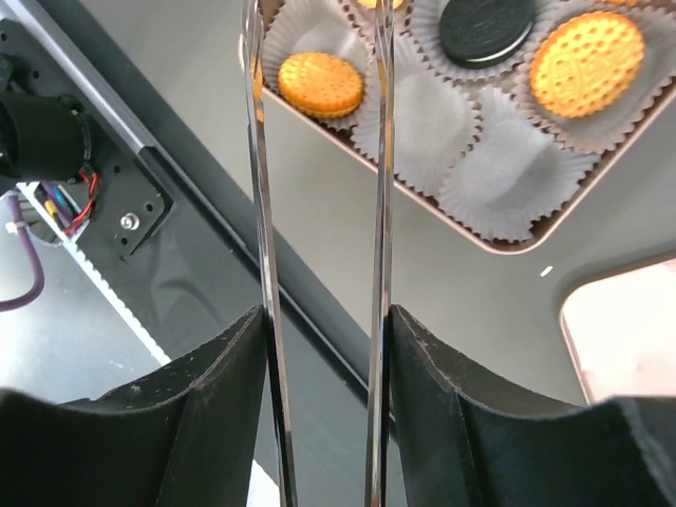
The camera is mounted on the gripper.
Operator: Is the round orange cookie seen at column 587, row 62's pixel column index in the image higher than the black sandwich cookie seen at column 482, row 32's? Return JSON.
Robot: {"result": "yes"}
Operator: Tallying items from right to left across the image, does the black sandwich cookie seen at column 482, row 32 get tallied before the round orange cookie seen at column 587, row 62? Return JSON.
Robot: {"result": "no"}
